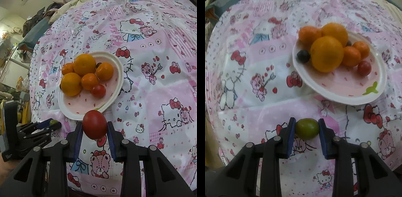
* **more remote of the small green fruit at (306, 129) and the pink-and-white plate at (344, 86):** the pink-and-white plate
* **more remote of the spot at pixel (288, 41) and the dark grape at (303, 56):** the spot at pixel (288, 41)
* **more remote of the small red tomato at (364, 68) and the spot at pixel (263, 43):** the spot at pixel (263, 43)
